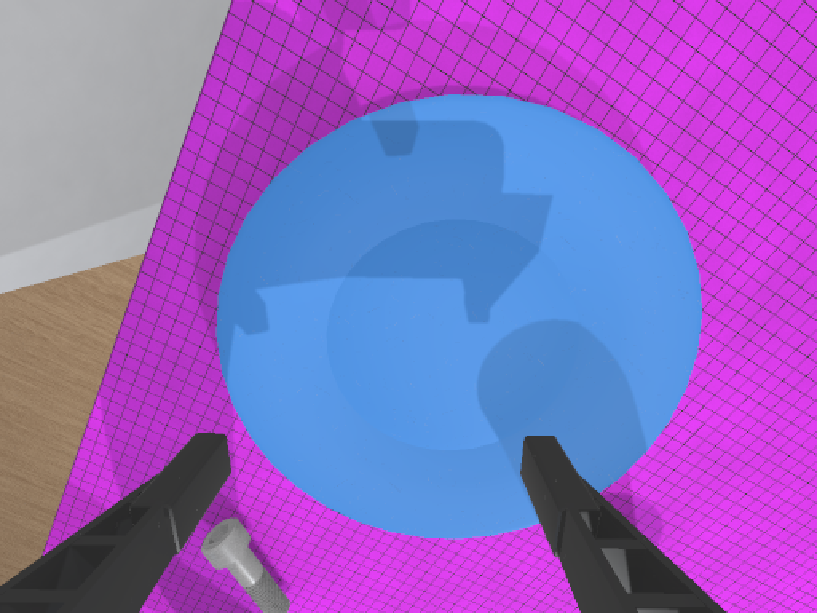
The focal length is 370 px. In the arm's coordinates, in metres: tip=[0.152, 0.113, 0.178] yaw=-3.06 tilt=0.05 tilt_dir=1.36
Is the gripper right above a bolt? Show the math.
Bolt: at (243, 565)
Going straight down, the gripper lands at: (391, 346)
Error right in the image ~ -0.095 m
Error up in the image ~ -0.151 m
Image right, in the arm's axes = (cos(yaw), sin(yaw)) = (cos(-3.06), sin(-3.06)) = (-0.997, -0.082)
Image up, in the arm's axes = (-sin(yaw), cos(yaw)) = (0.082, -0.997)
Move = error right * image right + error up * image up = -0.095 * (-0.997, -0.082) + (-0.151) * (0.082, -0.997) = (0.082, 0.158) m
Goal = tip + move = (0.152, 0.113) + (0.082, 0.158) = (0.234, 0.271) m
Distance to move = sqrt(0.082**2 + 0.158**2) = 0.178 m
Lined up (within 0.02 m)? 0.178 >= 0.02, so no
